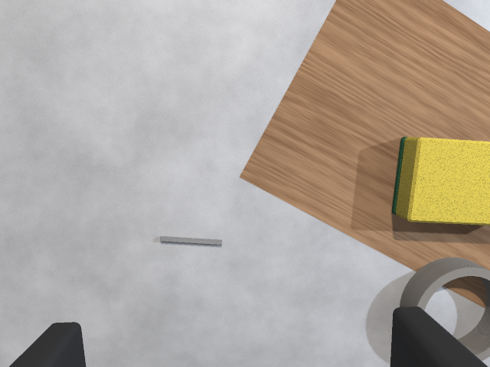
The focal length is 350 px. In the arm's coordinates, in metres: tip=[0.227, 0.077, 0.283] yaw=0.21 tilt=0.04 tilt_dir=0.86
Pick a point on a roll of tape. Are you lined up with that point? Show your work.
Roll of tape: at (442, 275)
Spot straight below the gripper: (227, 206)
Offset right in the picture ≈ 0.176 m
Offset up in the picture ≈ -0.061 m
Picture right, in the arm's axes = (cos(yaw), sin(yaw)) = (cos(0.21), sin(0.21)) = (0.978, 0.208)
Picture up, in the arm's axes = (-sin(yaw), cos(yaw)) = (-0.208, 0.978)
Move = offset right * picture right + offset up * picture up = 0.176 * (0.978, 0.208) + (-0.061) * (-0.208, 0.978) = (0.185, -0.023) m
Target = tip + move = (0.227, 0.077) + (0.185, -0.023) = (0.412, 0.054) m
Distance to move = sqrt(0.185^2 + (-0.023)^2) = 0.186 m
Lined up (within 0.02 m)? 0.186 >= 0.02, so no
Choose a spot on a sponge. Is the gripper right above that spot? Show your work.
Sponge: at (442, 181)
Spot straight below the gripper: (227, 206)
Offset right in the picture ≈ 0.169 m
Offset up in the picture ≈ 0.019 m
Picture right, in the arm's axes = (cos(yaw), sin(yaw)) = (cos(0.21), sin(0.21)) = (0.978, 0.208)
Picture up, in the arm's axes = (-sin(yaw), cos(yaw)) = (-0.208, 0.978)
Move = offset right * picture right + offset up * picture up = 0.169 * (0.978, 0.208) + 0.019 * (-0.208, 0.978) = (0.161, 0.054) m
Target = tip + move = (0.227, 0.077) + (0.161, 0.054) = (0.388, 0.131) m
Distance to move = sqrt(0.161^2 + 0.054^2) = 0.170 m
Lined up (within 0.02 m)? 0.170 >= 0.02, so no
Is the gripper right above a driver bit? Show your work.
Driver bit: at (191, 240)
Spot straight below the gripper: (227, 206)
Offset right in the picture ≈ -0.031 m
Offset up in the picture ≈ -0.027 m
Picture right, in the arm's axes = (cos(yaw), sin(yaw)) = (cos(0.21), sin(0.21)) = (0.978, 0.208)
Picture up, in the arm's axes = (-sin(yaw), cos(yaw)) = (-0.208, 0.978)
Move = offset right * picture right + offset up * picture up = -0.031 * (0.978, 0.208) + (-0.027) * (-0.208, 0.978) = (-0.025, -0.033) m
Target = tip + move = (0.227, 0.077) + (-0.025, -0.033) = (0.202, 0.044) m
Distance to move = sqrt((-0.025)^2 + (-0.033)^2) = 0.041 m
Lined up (within 0.02 m)? 0.041 >= 0.02, so no
